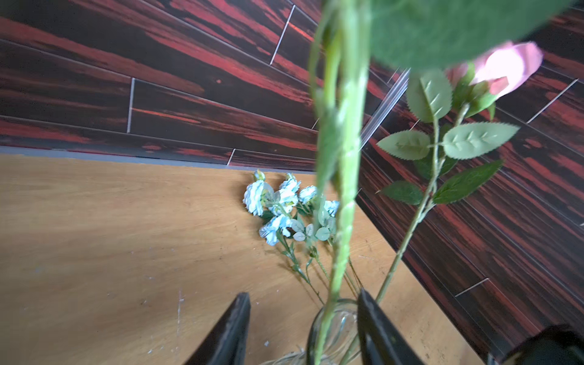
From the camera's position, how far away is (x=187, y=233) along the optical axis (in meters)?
0.37

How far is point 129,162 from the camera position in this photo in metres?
0.41

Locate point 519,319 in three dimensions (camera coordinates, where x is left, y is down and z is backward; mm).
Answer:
(-584, 336, -540)

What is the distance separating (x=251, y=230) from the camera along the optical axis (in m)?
0.45

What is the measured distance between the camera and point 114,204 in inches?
13.39

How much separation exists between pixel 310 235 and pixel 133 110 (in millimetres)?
420

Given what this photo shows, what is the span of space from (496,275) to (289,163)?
0.68 metres

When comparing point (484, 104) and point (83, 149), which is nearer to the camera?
point (484, 104)

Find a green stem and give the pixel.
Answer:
(345,221)

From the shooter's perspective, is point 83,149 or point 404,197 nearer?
point 404,197

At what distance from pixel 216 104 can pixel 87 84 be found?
0.20m

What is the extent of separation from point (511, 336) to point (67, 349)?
0.91 meters

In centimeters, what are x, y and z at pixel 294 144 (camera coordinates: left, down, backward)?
(1.3, -12.6, -67.3)

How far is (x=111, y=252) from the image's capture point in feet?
0.96

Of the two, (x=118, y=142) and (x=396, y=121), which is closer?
(x=118, y=142)

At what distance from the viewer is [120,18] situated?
11.31 inches

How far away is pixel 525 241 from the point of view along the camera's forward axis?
20.94 inches

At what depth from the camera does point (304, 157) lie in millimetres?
747
